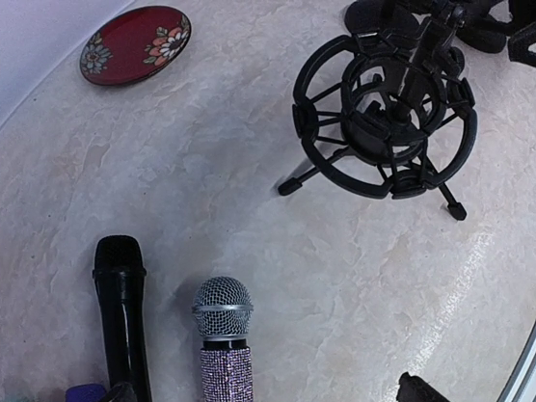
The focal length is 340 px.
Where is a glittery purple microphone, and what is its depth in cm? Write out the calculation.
Location: (223, 306)
Edge pixels: (201, 370), (251, 369)
Apparent size = √((251 - 201)² + (370 - 369)²) = 50 px
True size ≈ 3.9 cm
Depth = focal length · true size / apparent size = 340 · 3.9 / 50 = 26.5 cm
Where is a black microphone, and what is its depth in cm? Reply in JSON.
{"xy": [119, 274], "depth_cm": 26.7}
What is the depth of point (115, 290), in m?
0.265
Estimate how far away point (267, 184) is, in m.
0.333
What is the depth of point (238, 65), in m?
0.382
